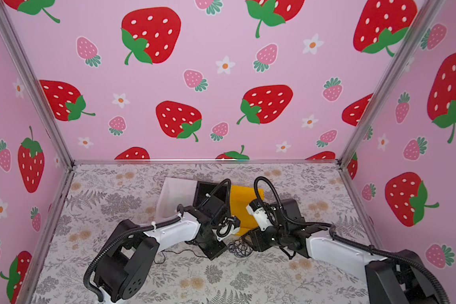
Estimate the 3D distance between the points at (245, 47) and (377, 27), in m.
0.394
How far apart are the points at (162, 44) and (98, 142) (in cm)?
49.1
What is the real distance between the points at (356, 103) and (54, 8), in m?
1.047
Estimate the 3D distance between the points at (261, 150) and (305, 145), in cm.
18.6
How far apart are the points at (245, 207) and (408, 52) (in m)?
0.691
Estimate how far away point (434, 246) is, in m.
0.806
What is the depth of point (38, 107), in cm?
101.9
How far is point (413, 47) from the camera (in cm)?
87.2
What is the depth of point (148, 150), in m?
1.233
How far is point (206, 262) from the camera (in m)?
0.946
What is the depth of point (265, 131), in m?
1.154
